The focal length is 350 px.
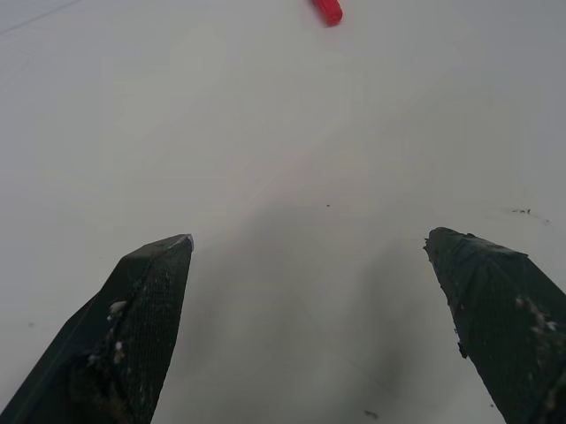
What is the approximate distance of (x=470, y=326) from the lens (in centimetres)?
8.0

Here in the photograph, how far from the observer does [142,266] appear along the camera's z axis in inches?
2.86

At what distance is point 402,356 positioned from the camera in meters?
0.121

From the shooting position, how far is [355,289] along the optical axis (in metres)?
0.134

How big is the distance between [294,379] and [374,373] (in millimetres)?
28

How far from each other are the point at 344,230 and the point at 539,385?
9.0 cm

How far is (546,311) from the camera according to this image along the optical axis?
0.061 m

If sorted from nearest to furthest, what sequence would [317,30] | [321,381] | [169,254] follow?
1. [169,254]
2. [321,381]
3. [317,30]

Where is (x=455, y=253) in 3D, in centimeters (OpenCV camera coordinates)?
(4.3, 1.0, 8.8)

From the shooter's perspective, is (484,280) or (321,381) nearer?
(484,280)

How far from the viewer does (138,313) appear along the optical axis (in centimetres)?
6.6

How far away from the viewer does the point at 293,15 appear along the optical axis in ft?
0.659

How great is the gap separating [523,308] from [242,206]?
0.359 ft

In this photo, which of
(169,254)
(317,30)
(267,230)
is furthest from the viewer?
(317,30)

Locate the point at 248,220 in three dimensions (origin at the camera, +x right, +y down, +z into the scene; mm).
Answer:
(-15, 3, 148)

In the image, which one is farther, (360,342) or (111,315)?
(360,342)

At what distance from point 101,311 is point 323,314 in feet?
0.284

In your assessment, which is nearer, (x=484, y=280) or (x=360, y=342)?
(x=484, y=280)

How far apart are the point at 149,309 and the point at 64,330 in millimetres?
15

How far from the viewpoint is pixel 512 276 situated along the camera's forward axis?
0.069 m

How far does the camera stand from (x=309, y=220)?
0.487ft

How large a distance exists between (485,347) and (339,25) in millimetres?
185

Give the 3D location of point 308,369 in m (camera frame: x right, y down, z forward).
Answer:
(0.009, 0.055, 0.123)
